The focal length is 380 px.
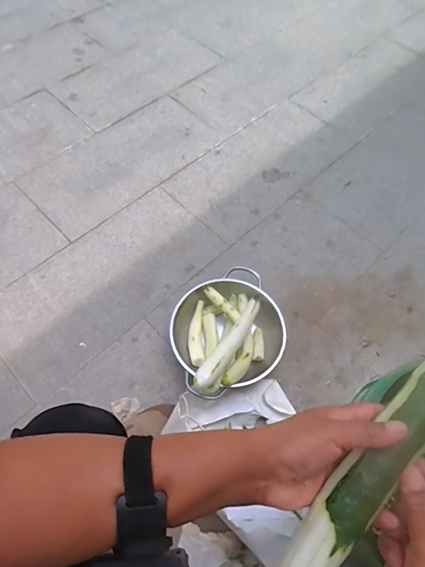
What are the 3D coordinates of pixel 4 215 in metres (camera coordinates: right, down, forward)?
(-0.580, -0.191, 1.056)

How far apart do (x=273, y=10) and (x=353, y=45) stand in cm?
34.2

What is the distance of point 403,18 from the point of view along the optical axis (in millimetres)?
1484

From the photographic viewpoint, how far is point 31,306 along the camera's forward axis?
2.968ft

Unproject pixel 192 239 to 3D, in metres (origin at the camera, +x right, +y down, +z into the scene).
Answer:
(-0.053, -0.115, 0.990)

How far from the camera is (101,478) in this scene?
269 mm

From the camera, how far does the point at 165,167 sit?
1.126 metres

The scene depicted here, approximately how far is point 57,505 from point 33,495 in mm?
18

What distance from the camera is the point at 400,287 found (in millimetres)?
917

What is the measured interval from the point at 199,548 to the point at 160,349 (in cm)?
37.8

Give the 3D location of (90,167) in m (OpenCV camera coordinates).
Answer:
(-0.364, -0.346, 1.132)

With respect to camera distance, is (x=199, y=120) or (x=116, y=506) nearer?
(x=116, y=506)

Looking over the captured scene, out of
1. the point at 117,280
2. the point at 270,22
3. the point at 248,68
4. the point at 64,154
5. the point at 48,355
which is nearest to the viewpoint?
the point at 48,355

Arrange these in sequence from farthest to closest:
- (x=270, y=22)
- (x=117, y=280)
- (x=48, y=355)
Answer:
(x=270, y=22) → (x=117, y=280) → (x=48, y=355)

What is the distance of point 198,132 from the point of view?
118.5 centimetres

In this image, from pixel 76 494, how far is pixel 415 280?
90.0 cm

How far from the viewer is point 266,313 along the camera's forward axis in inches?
35.32

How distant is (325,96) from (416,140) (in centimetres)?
32.8

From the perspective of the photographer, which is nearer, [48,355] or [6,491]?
[6,491]

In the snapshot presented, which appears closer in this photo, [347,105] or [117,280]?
[117,280]

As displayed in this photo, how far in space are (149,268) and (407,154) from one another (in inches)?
32.63

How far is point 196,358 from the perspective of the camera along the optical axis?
0.806 metres

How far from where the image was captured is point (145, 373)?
0.821 m
